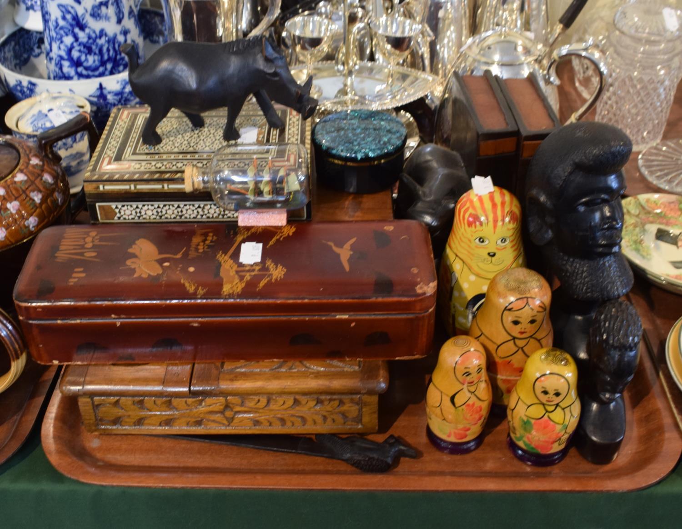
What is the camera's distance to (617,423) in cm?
62

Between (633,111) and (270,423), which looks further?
(633,111)

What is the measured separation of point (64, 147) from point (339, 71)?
435 mm

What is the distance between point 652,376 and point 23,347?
0.65 meters

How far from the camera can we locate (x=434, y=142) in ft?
3.10

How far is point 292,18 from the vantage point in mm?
1032

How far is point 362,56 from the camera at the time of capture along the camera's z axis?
1.11m

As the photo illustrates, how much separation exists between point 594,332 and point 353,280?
22 cm

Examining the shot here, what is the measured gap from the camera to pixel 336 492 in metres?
0.62

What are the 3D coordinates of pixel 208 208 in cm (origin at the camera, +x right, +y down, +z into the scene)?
(-14, -6, 69)

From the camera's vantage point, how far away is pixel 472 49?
885mm

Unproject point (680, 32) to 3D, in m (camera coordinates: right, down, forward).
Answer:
(0.49, -0.33, 0.93)

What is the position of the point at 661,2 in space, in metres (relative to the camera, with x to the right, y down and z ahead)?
(0.50, -0.41, 1.01)

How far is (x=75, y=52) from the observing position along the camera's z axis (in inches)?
36.3

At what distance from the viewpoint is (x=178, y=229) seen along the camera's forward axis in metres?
0.68

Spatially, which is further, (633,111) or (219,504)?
(633,111)

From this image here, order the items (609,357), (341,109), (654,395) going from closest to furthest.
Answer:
(609,357)
(654,395)
(341,109)

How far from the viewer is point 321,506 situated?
633mm

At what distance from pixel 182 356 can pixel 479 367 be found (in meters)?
0.28

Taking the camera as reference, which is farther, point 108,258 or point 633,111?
point 633,111

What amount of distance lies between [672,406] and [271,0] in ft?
2.33

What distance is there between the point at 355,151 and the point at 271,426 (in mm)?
319

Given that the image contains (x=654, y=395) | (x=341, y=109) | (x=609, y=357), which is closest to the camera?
(x=609, y=357)
